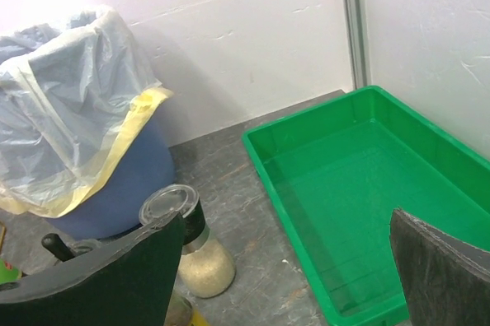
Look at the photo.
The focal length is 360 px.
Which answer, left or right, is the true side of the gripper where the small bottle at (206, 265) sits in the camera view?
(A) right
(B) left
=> (B) left
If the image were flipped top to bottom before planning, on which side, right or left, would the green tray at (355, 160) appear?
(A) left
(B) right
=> (B) right
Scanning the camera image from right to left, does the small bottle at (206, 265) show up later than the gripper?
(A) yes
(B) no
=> (A) yes
